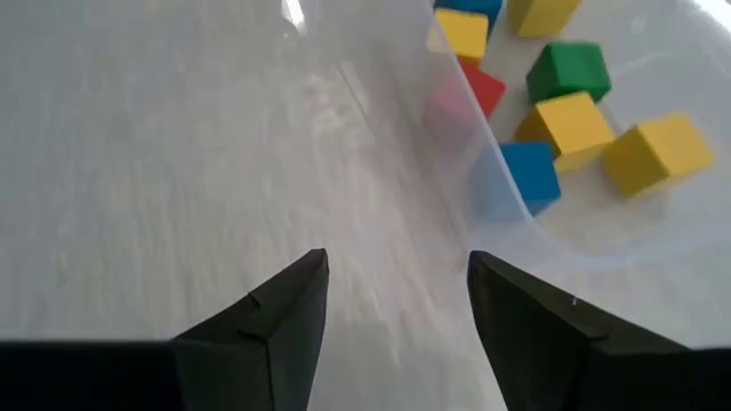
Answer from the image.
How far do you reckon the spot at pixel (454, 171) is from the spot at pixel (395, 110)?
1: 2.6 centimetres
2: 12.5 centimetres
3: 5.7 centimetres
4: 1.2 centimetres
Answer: 3
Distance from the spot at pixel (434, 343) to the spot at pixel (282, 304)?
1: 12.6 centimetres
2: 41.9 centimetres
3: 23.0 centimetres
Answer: 1
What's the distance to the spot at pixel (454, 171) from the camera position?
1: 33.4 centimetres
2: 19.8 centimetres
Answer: 2
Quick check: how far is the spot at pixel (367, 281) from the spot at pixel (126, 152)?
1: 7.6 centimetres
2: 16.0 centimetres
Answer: 2
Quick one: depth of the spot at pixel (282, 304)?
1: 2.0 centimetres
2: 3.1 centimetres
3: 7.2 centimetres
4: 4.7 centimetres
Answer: 3
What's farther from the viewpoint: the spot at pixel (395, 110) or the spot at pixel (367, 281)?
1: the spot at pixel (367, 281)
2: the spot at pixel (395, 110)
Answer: 2
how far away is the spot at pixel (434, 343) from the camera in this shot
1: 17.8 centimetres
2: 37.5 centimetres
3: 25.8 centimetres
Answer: 1
